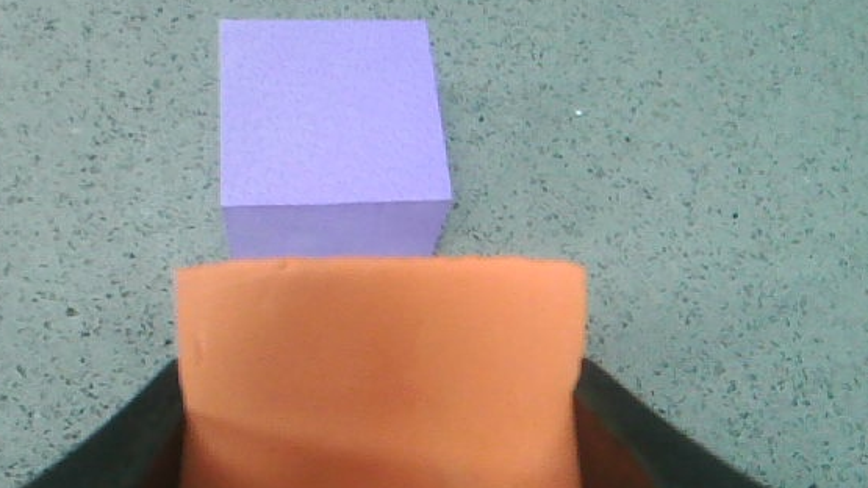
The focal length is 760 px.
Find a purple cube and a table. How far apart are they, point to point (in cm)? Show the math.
Purple cube: pixel (333, 127), depth ≈ 20.7 cm
Table: pixel (692, 80), depth ≈ 30.5 cm
Difference in the image plane ≈ 13.9 cm
Depth difference = 30.5 - 20.7 = 9.8 cm
Distance = √(difference in the image plane² + depth difference²) = √(13.9² + 9.8²) = 17.0 cm
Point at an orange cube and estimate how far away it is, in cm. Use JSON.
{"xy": [379, 426], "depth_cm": 9.8}
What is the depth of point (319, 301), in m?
0.10
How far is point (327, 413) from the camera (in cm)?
9.8
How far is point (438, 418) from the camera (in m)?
0.10
